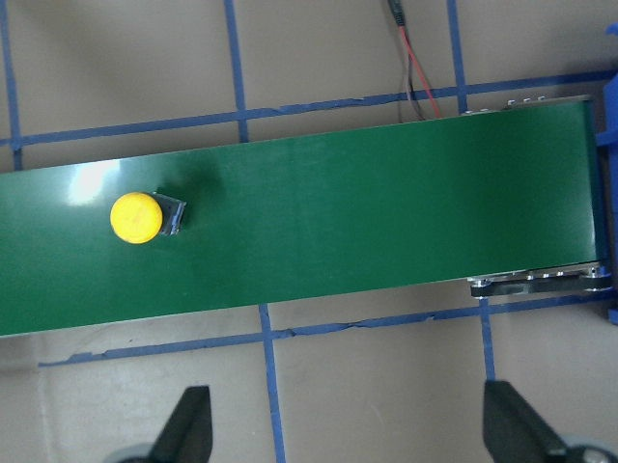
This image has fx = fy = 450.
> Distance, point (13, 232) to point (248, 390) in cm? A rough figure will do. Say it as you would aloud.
twenty-eight centimetres
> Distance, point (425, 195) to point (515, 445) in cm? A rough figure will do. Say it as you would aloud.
thirty-one centimetres
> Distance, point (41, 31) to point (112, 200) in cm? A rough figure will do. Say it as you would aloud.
twenty-two centimetres
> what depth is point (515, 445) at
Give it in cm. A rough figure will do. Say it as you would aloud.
twelve centimetres
